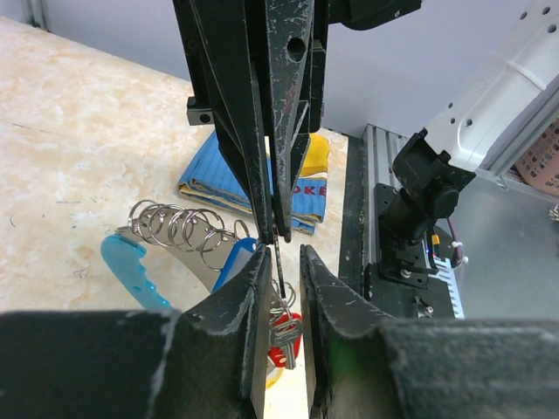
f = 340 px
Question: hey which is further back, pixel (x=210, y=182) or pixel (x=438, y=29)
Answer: pixel (x=438, y=29)

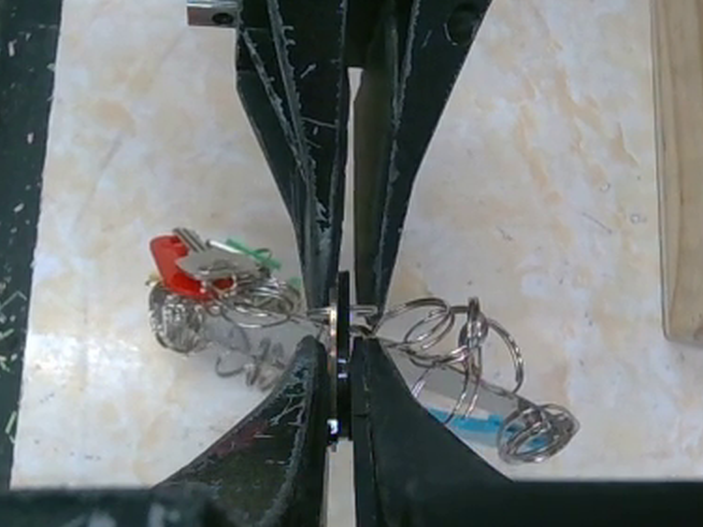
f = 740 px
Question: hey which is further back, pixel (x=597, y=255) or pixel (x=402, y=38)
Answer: pixel (x=597, y=255)

